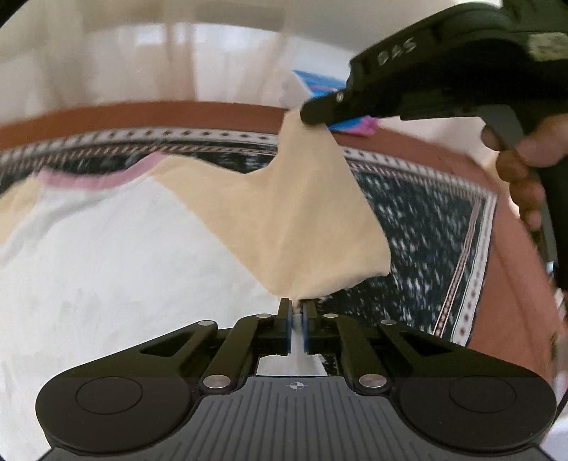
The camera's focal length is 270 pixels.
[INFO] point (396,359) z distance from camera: 0.07 m
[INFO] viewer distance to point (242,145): 0.28 m
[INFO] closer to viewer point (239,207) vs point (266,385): point (266,385)
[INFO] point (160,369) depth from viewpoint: 0.06 m
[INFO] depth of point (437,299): 0.25 m
